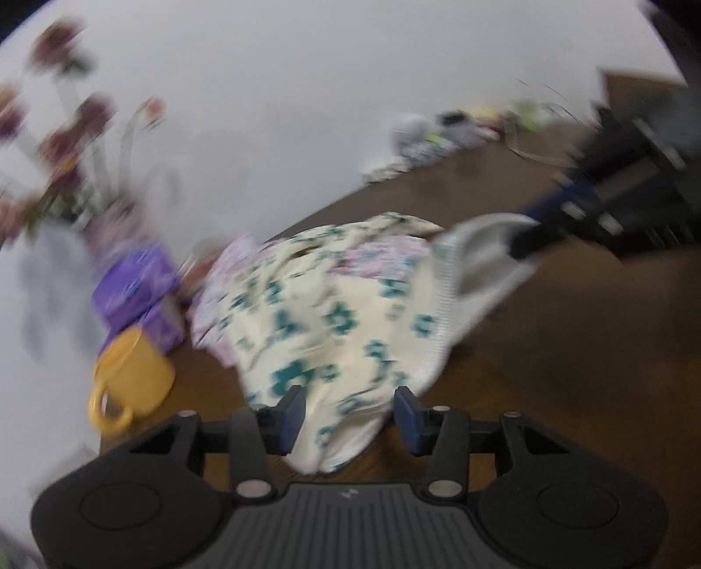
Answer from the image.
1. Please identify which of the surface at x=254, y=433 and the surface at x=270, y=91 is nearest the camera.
the surface at x=254, y=433
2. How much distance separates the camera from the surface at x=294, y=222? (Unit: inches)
~27.1 inches
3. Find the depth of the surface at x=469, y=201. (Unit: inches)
~18.4 inches
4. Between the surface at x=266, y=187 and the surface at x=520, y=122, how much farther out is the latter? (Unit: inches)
~4.2 inches
